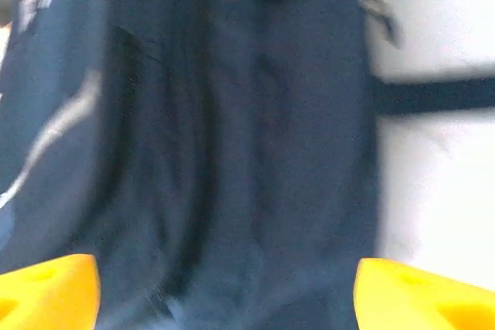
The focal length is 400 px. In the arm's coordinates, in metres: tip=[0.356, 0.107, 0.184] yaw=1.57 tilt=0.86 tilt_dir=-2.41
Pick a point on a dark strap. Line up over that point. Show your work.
Dark strap: pixel (461, 93)
Where the gripper would land: (414, 227)
Gap right in the image: about 0.030 m
Gap up in the image: about 0.073 m
Image right, in the arm's axes = (cos(yaw), sin(yaw)) = (cos(1.57), sin(1.57)) = (0.001, 1.000)
Image up, in the arm's axes = (-sin(yaw), cos(yaw)) = (-1.000, 0.001)
Move = gap right * image right + gap up * image up = 0.030 * (0.001, 1.000) + 0.073 * (-1.000, 0.001) = (-0.073, 0.030) m
Target = tip + move = (0.356, 0.107) + (-0.073, 0.030) = (0.283, 0.137) m
Distance to move = sqrt((-0.073)^2 + 0.030^2) = 0.079 m
Lined up before moving (within 0.02 m)? 0.079 >= 0.02, so no
